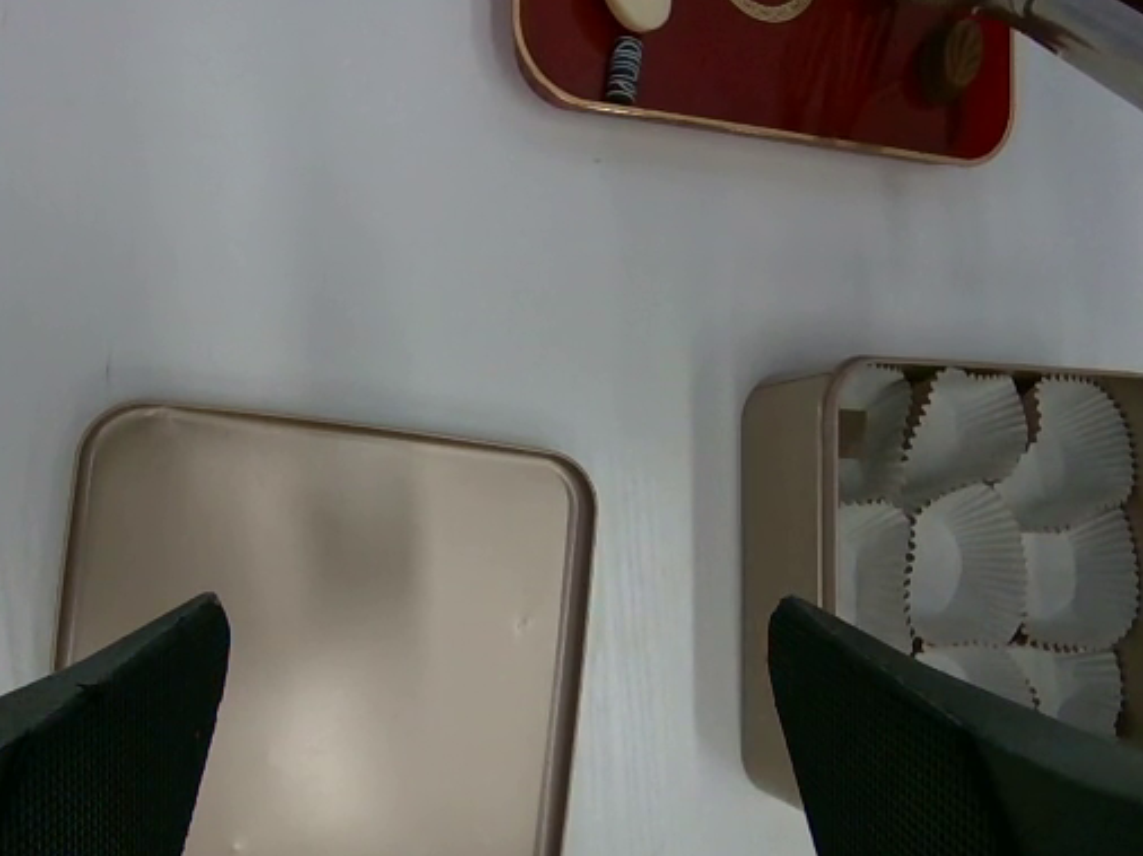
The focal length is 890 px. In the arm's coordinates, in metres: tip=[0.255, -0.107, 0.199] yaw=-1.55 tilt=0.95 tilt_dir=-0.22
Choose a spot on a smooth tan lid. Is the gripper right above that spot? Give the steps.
Smooth tan lid: at (396, 577)
Where the gripper would land: (346, 581)
Error right in the picture: about 0.019 m
Error up in the picture: about 0.002 m
Picture right, in the arm's axes = (cos(yaw), sin(yaw)) = (cos(-1.55), sin(-1.55)) = (0.021, -1.000)
Picture up, in the arm's axes = (-sin(yaw), cos(yaw)) = (1.000, 0.021)
Move = error right * picture right + error up * picture up = 0.019 * (0.021, -1.000) + 0.002 * (1.000, 0.021) = (0.002, -0.019) m
Target = tip + move = (0.255, -0.107) + (0.002, -0.019) = (0.257, -0.126) m
Distance to move = sqrt(0.002^2 + (-0.019)^2) = 0.019 m
Lined up (within 0.02 m)? 0.019 < 0.02, so yes
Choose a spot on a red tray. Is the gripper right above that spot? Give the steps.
Red tray: at (814, 66)
Where the gripper would land: (346, 581)
Error right in the picture: about 0.200 m
Error up in the picture: about 0.222 m
Picture right, in the arm's axes = (cos(yaw), sin(yaw)) = (cos(-1.55), sin(-1.55)) = (0.021, -1.000)
Picture up, in the arm's axes = (-sin(yaw), cos(yaw)) = (1.000, 0.021)
Move = error right * picture right + error up * picture up = 0.200 * (0.021, -1.000) + 0.222 * (1.000, 0.021) = (0.226, -0.195) m
Target = tip + move = (0.255, -0.107) + (0.226, -0.195) = (0.481, -0.302) m
Distance to move = sqrt(0.226^2 + (-0.195)^2) = 0.298 m
Lined up (within 0.02 m)? 0.298 >= 0.02, so no
